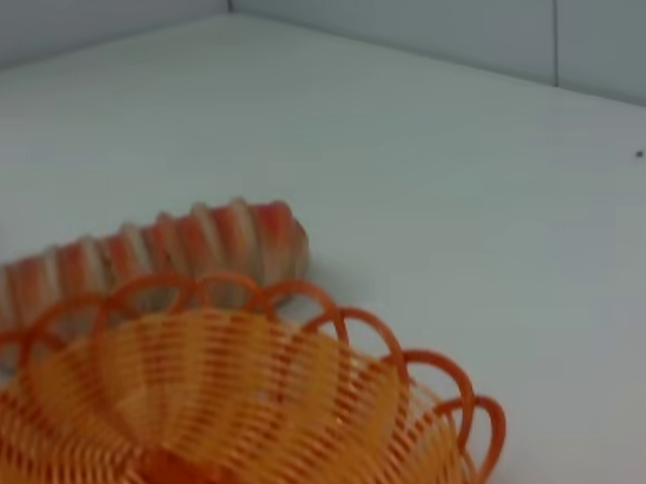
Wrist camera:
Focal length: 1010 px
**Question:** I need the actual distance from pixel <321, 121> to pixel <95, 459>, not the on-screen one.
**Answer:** 36.1 cm.

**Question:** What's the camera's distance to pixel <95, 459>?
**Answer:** 32.2 cm.

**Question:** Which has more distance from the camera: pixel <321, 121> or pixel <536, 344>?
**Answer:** Pixel <321, 121>.

